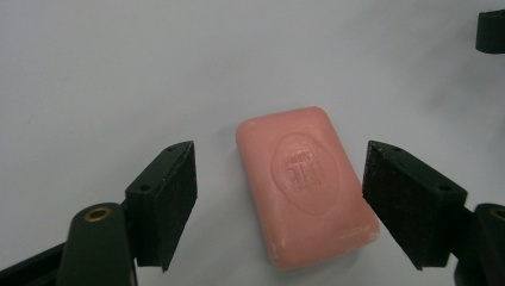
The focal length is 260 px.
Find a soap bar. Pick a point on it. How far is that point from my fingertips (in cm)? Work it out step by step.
Where the fingertips would meet: at (274, 160), depth ≈ 11.4 cm
Soap bar: at (318, 219), depth ≈ 11.6 cm
Forward = object depth - fingertip depth = 11.6 - 11.4 = 0.2 cm
Right of the fingertips ≈ 2.0 cm
Down from the fingertips ≈ 2.7 cm
Distance = sqrt(forward^2 + right^2 + down^2) = sqrt(0.2^2 + 2.0^2 + 2.7^2) = 3.4 cm
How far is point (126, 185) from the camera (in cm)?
14.8
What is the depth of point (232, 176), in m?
0.152
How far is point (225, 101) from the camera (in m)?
0.176
